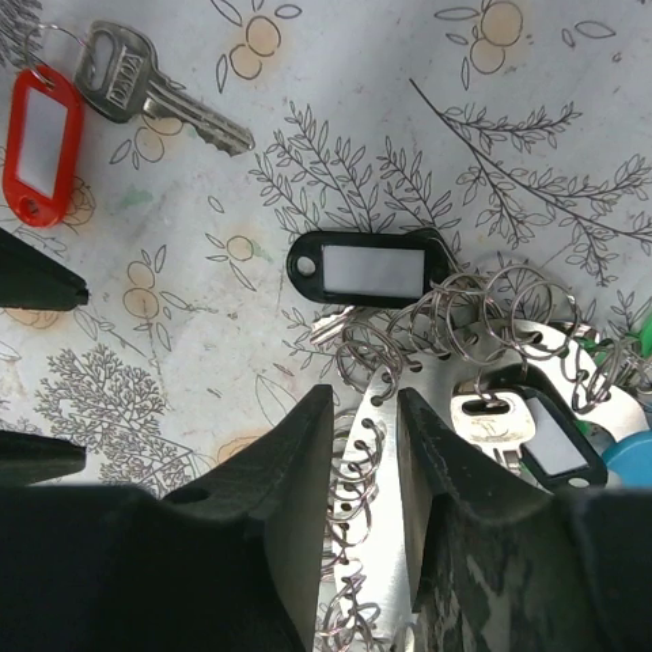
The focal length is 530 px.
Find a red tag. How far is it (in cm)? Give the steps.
Position in the image: (45, 125)
Opposite edges: (34, 226), (52, 69)
Size in the image = √((52 - 34)² + (226 - 69)²) = 158 px
Real size ≈ 4.7 cm
Depth = focal length · real size / size in the image = 530 · 4.7 / 158 = 15.8 cm
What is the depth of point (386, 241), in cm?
15.3
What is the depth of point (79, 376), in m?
0.193
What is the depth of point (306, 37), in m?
0.136
